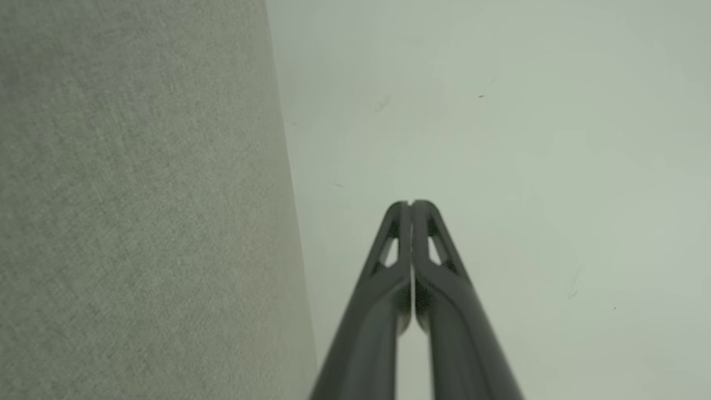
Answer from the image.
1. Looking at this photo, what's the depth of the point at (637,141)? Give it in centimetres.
58.6
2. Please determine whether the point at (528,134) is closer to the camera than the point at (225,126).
no
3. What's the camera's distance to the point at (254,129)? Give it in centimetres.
29.8
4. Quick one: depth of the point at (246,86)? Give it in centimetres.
28.3
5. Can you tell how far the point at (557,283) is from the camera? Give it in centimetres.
74.9
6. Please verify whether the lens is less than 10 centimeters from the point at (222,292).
no
